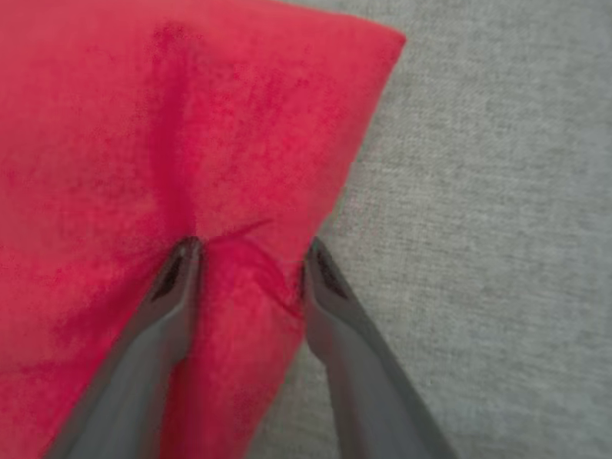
<question>The point at (501, 17) vs the point at (193, 281): is the first one nearer the camera? True or false?</question>
<answer>false</answer>
<question>Estimate the distance between the camera and the point at (451, 407). Answer in mm. Number only.</question>
<answer>97</answer>
<question>Please report the distance between the lens and the point at (523, 314). Answer in mm. Number only.</question>
<answer>100</answer>
<question>depth from camera for the point at (298, 207)
Answer in mm. Number only.</question>
<answer>101</answer>
<question>Straight-line distance, the point at (451, 407) to the point at (298, 207), in mm? Number only.</question>
<answer>59</answer>
<question>How much distance separates the camera from the point at (272, 375), in mm? Number only.</question>
<answer>99</answer>
